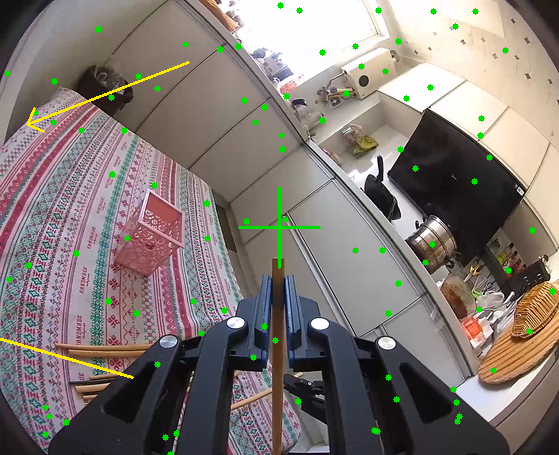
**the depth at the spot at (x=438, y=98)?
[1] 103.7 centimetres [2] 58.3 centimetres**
1

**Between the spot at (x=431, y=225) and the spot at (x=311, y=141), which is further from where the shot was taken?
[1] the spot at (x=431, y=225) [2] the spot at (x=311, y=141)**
2

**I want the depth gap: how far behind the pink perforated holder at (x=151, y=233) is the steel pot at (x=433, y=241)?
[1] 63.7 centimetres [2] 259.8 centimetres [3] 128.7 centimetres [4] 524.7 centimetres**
1

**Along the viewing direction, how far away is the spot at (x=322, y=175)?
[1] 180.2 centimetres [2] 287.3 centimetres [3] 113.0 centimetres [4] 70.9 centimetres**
3

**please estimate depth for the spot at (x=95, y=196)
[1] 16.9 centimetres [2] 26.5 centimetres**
2

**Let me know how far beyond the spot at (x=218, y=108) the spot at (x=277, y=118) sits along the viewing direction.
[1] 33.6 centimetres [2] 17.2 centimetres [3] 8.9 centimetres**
2

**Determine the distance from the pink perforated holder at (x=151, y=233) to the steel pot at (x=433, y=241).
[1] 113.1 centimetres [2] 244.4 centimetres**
1

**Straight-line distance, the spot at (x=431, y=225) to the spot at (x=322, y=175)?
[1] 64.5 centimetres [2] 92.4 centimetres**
1

